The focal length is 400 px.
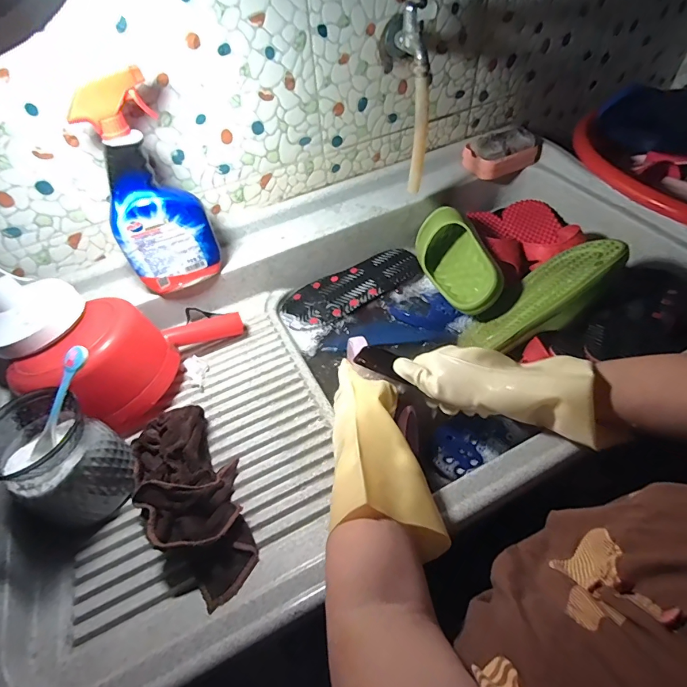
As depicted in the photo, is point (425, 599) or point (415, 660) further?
point (425, 599)

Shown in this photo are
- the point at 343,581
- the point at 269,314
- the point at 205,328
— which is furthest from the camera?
the point at 269,314

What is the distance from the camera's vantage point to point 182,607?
0.37 m

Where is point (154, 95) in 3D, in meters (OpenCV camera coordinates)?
(-0.237, -0.310, 0.502)

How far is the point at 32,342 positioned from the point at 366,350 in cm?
39.7

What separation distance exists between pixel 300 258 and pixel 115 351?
32.0 centimetres

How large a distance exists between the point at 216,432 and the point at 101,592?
0.611ft

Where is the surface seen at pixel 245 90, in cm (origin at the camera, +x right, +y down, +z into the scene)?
(-13.3, -34.4, 54.5)

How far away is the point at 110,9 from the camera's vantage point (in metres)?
0.43

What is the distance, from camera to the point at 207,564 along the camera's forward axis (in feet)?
1.26

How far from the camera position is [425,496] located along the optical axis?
1.177 ft

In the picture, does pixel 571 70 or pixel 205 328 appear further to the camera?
pixel 571 70

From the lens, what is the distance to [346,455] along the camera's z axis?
0.38m

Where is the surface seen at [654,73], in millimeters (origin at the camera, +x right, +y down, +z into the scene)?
(676, -587, 870)

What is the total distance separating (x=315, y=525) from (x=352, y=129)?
23.27 inches

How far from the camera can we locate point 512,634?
228mm

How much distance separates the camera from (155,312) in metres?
0.61

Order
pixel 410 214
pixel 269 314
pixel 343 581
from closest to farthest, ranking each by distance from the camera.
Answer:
pixel 343 581
pixel 269 314
pixel 410 214

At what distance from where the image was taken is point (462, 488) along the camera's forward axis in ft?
1.28

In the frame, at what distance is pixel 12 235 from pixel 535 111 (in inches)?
37.05

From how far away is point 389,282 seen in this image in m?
0.68

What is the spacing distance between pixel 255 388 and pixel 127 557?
0.763 ft

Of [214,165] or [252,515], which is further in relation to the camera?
[214,165]
